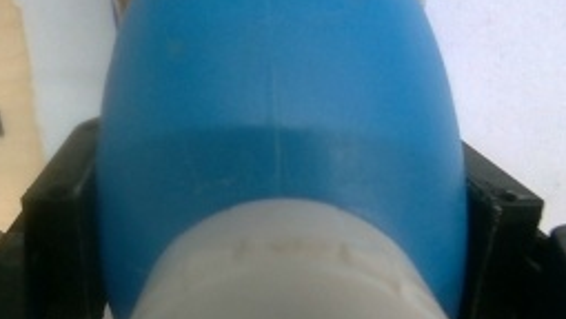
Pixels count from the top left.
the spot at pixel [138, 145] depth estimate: 7.1 cm.
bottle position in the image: [274, 122]
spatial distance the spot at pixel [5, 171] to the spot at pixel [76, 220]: 35.7 cm.
